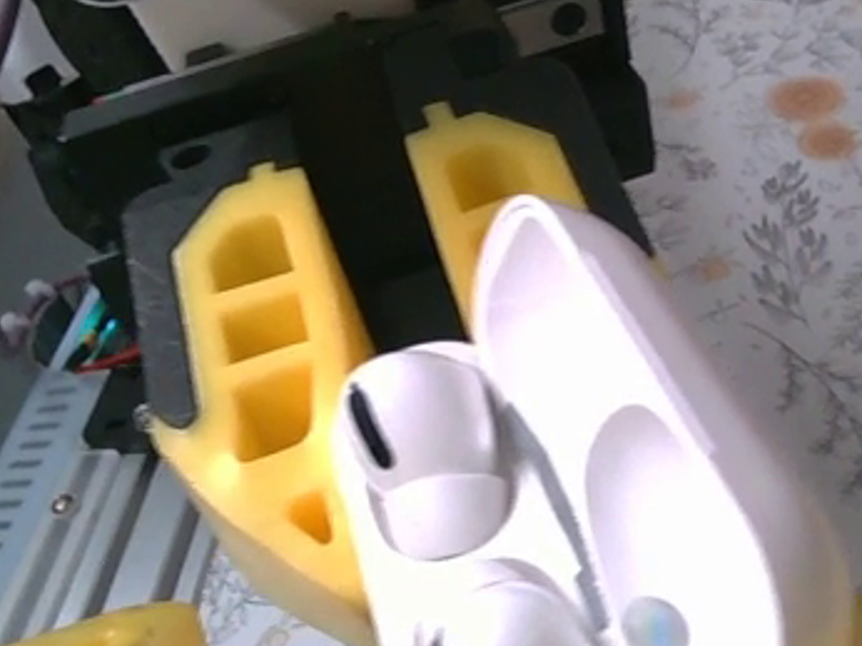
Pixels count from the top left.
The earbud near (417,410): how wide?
1.4 centimetres wide.
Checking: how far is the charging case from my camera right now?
The camera is 7.4 centimetres from the charging case.
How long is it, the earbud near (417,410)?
Around 2.0 centimetres, longest side.
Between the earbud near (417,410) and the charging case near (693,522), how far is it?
~3.2 centimetres
